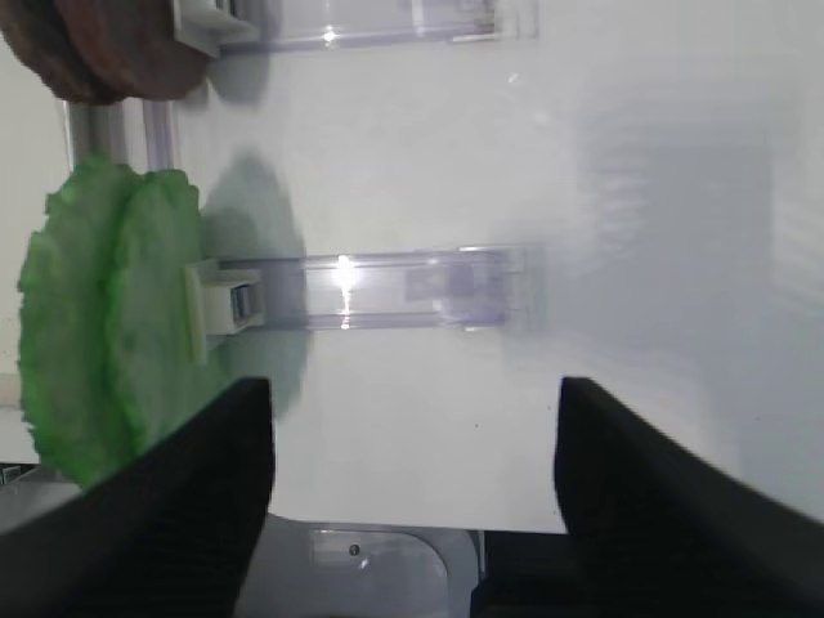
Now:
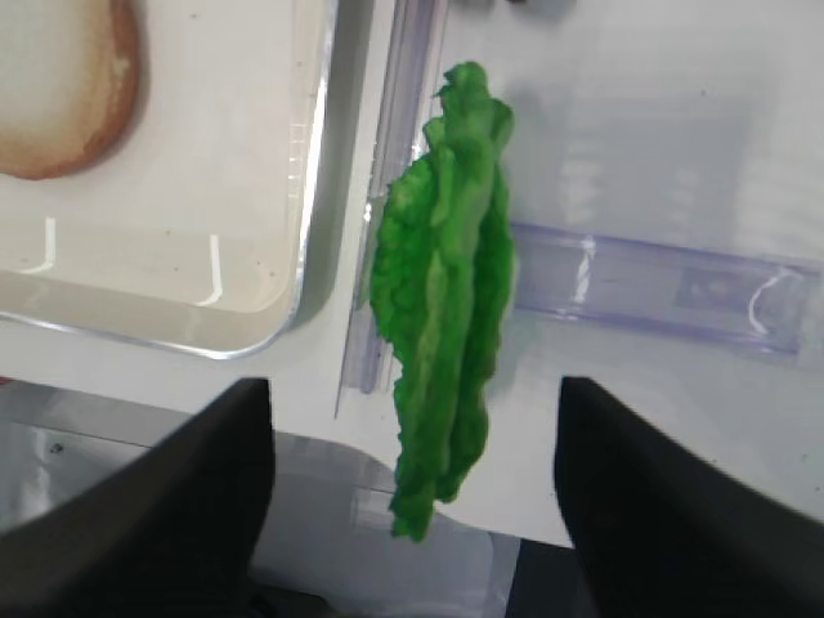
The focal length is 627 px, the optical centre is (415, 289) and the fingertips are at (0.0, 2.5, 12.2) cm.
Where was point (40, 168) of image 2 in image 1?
out of view
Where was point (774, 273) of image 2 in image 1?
[472, 260]
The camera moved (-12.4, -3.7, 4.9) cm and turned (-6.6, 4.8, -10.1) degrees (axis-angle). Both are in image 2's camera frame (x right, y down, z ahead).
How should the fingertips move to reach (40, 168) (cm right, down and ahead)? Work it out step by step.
Match in image 1: out of view, so can't triangulate
Depth by eye ~ 23.3 cm
Right of the camera = (x - centre x) * depth / focal length = (40 - 415) * 23.3 / 627 = -13.9 cm
Down from the camera = (y - centre y) * depth / focal length = (168 - 289) * 23.3 / 627 = -4.5 cm
Offset = (right, down, depth) - fingertips = (-13.9, -4.5, 23.3) - (0.0, 2.5, 12.2) = (-13.9, -7.0, 11.1) cm
Between the fingers? no
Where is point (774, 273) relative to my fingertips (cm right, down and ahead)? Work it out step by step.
Match in image 1: (472, 260)
Lens distortion: small
With the camera's turn undone = (472, 260) rotated by (6.6, -4.8, 10.1) degrees = (430, 193)
Disparity in x = 430 - 774 = -344 px
Pixels from centre = 430 - 415 = 15 px
Depth = (focal length * move right - pixels from centre * move ahead) / disparity = (627 * (-12.4) - 15 * 4.9) / (-344) = (-7774.8 - 73.5) / (-344) = -7848.3 / (-344) = 22.8 cm
Right of the camera ~ 12.9 cm
Down from the camera ~ -0.6 cm
Offset = (right, down, depth) - fingertips = (12.9, -0.6, 22.8) - (0.0, 2.5, 12.2) = (12.9, -3.1, 10.6) cm
Between the fingers? no
